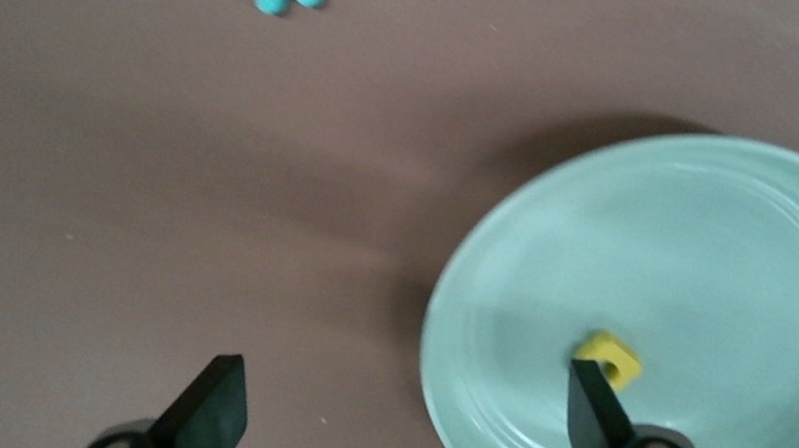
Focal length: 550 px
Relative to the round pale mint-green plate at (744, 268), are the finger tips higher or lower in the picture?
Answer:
lower
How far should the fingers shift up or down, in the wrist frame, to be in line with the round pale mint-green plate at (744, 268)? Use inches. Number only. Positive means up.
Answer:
0.5
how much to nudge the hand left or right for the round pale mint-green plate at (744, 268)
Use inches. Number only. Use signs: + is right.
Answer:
5.3
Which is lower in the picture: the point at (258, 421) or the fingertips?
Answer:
the point at (258, 421)
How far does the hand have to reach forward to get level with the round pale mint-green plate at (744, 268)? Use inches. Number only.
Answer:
2.6
